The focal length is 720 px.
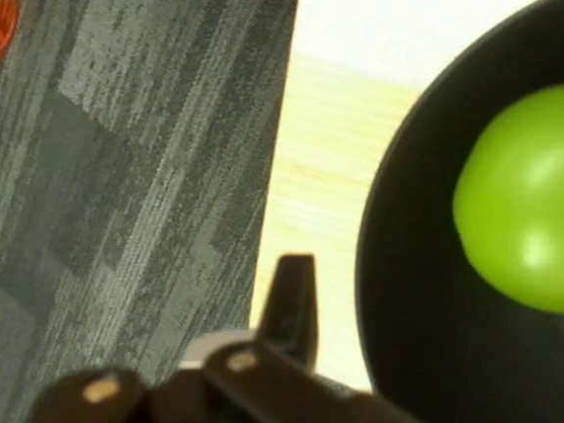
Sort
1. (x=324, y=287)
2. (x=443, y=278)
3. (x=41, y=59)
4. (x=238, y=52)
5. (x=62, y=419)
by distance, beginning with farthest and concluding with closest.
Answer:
(x=41, y=59)
(x=238, y=52)
(x=324, y=287)
(x=443, y=278)
(x=62, y=419)

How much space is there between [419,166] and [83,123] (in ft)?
4.40

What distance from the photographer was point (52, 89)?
4.934 ft

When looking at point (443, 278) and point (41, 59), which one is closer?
point (443, 278)

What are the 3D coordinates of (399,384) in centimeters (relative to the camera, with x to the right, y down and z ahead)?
(3.5, 5.2, 21.4)

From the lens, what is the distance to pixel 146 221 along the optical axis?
141.5 centimetres

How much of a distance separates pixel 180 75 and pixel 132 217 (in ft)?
0.95

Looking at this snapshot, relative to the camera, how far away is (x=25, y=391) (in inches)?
66.25

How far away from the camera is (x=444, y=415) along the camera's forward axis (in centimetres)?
21.9

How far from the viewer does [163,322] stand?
1424 mm

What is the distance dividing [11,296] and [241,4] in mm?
839

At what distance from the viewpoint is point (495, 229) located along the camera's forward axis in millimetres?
190

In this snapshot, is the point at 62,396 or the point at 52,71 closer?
the point at 62,396

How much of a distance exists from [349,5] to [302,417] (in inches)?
8.52

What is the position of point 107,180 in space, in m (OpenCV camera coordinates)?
(-0.322, -0.056, 1.456)

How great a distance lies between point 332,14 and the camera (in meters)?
0.28

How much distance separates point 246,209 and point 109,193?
0.32 meters

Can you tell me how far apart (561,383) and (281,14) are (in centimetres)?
102.9

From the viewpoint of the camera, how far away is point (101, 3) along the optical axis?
1409 mm

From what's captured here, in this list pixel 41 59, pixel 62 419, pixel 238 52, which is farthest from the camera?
pixel 41 59

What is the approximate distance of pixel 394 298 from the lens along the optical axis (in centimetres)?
21.7

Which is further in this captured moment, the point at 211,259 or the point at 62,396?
the point at 211,259

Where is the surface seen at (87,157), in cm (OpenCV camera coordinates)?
(-36.1, -9.9, 147.8)
